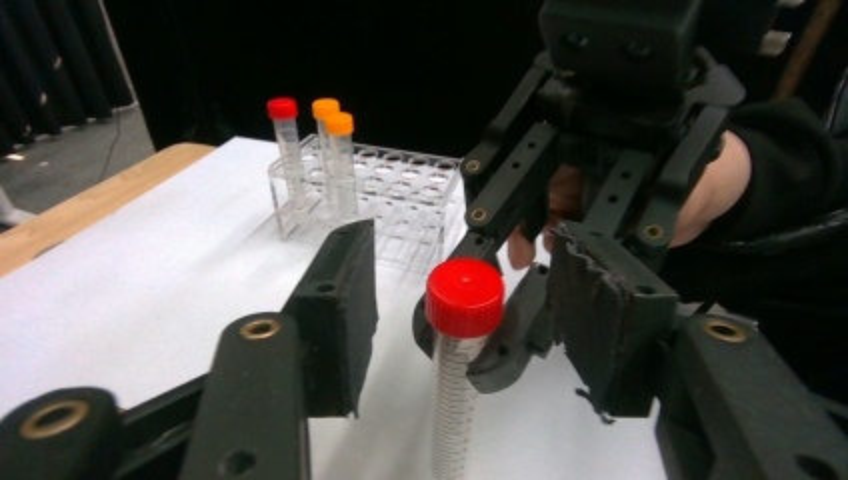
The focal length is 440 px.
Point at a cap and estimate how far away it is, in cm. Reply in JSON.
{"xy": [463, 299], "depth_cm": 11.2}
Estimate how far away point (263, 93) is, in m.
1.225
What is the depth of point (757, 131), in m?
0.219
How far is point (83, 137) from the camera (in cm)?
200.6
